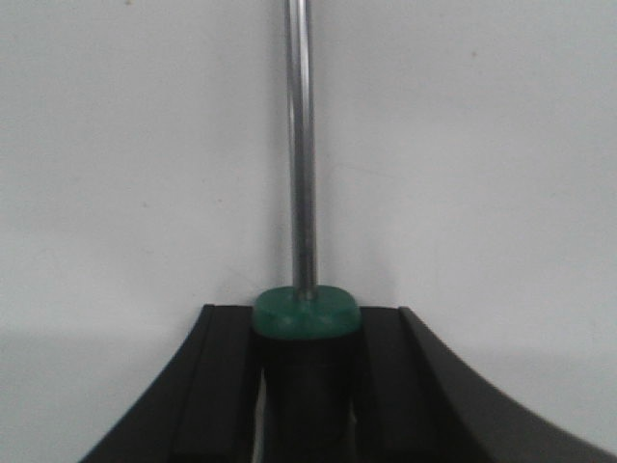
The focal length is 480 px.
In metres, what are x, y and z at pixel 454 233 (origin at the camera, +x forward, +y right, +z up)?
(0.128, 0.039, -0.005)

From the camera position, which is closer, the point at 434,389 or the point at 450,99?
the point at 434,389

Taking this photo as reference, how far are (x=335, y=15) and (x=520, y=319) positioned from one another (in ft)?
0.311

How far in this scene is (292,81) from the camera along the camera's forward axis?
10.3 centimetres

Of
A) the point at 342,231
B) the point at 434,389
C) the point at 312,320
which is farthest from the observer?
the point at 342,231

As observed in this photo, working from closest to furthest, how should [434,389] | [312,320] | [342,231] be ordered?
[434,389], [312,320], [342,231]

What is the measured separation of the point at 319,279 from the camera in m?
0.127

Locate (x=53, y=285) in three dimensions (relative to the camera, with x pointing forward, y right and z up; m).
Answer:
(0.124, -0.065, -0.018)

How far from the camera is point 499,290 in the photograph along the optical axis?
132mm

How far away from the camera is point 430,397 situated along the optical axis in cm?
8.3

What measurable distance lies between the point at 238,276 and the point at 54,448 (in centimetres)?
7.1

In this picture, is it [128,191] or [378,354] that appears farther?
[128,191]

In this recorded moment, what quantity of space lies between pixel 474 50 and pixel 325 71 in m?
0.037

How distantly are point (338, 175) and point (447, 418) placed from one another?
66 millimetres

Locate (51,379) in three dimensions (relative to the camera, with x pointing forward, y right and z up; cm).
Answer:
(12.9, -6.8, -4.4)

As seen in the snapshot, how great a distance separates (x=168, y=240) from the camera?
0.123 metres

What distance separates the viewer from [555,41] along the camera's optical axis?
0.119m

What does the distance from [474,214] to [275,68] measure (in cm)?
6.4

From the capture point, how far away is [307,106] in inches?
4.09

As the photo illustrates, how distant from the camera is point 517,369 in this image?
13.7 centimetres

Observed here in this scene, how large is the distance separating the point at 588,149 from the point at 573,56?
24 millimetres

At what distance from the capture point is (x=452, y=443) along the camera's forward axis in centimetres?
6.8
